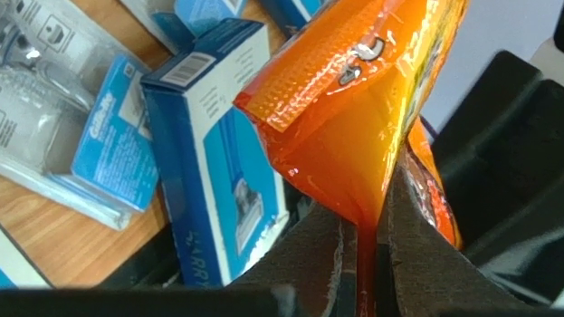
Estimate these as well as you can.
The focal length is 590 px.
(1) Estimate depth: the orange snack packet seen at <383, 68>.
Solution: 10.2 cm.
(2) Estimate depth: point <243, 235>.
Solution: 46.6 cm.
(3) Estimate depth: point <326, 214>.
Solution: 10.5 cm.
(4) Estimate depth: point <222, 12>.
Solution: 45.3 cm.
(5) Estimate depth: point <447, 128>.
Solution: 23.6 cm.
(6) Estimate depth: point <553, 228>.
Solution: 20.0 cm.
